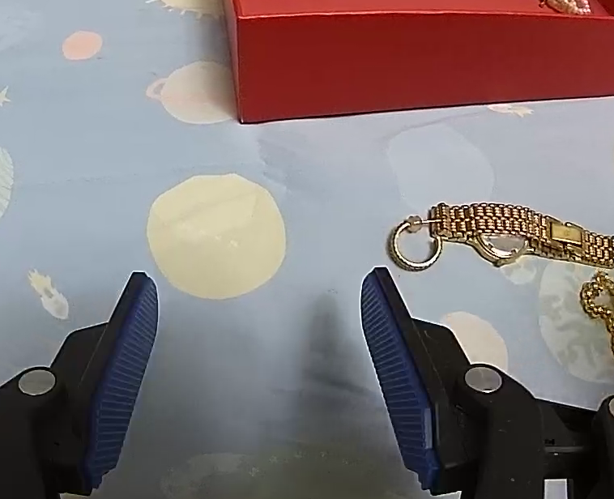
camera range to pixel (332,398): 5.6 in
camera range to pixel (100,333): 3.7 in
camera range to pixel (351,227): 6.6 in
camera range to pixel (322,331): 5.9 in
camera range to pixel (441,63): 6.8 in
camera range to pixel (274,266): 6.3 in
